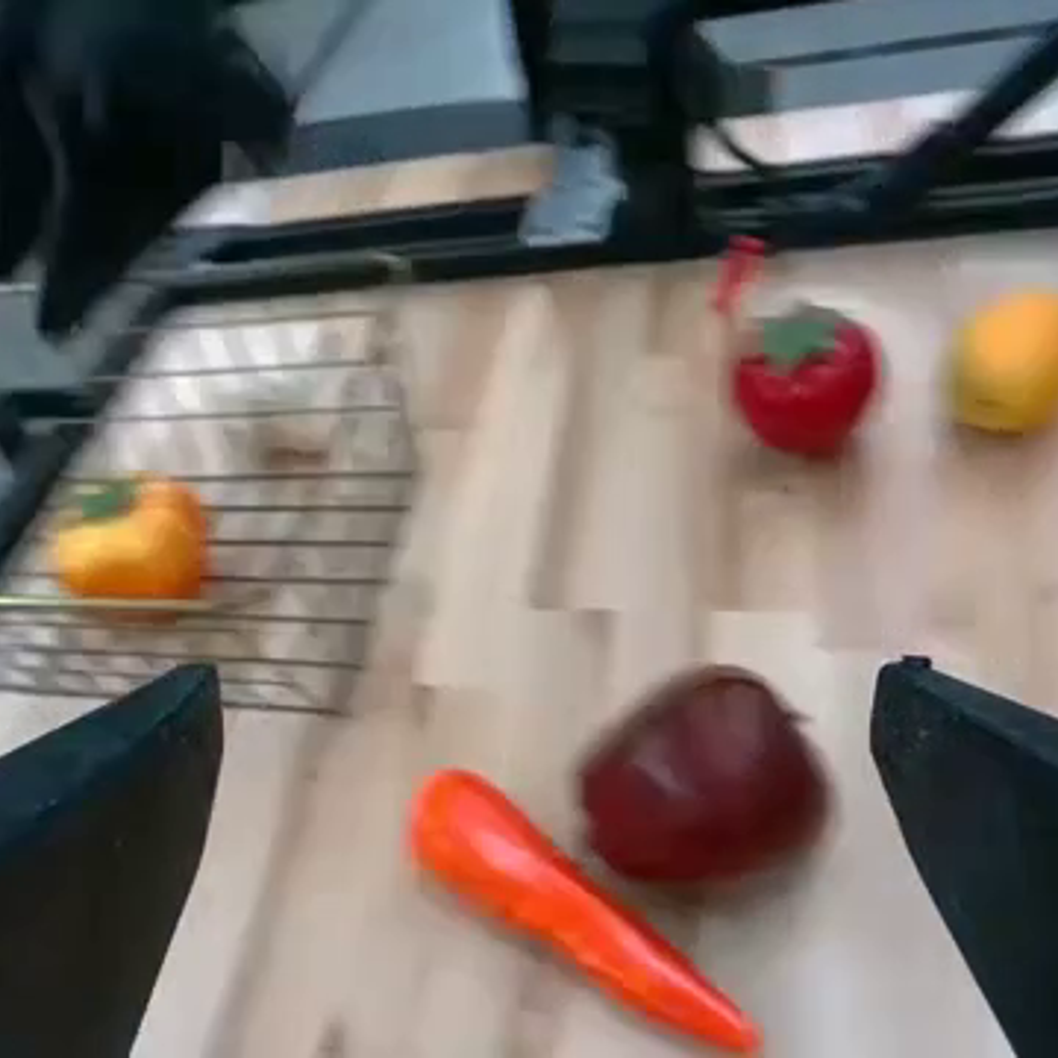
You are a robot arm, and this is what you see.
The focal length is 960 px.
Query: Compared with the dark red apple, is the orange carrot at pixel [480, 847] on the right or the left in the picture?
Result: left
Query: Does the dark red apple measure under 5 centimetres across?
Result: nope
